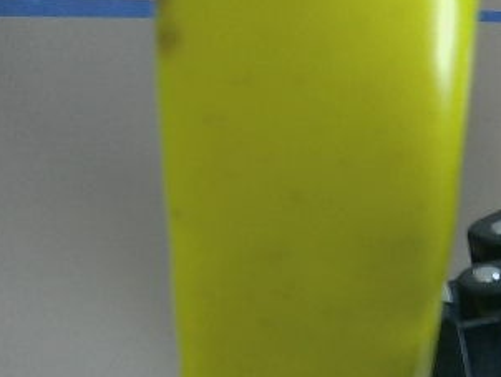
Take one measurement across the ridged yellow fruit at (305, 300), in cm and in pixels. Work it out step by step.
Actual span ≈ 4.1 cm
Endpoints: (176, 300), (437, 300)
Span in the image = 437 - 176 = 261 px
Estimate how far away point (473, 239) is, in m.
0.17
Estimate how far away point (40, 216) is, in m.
0.40
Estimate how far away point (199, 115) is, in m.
0.11
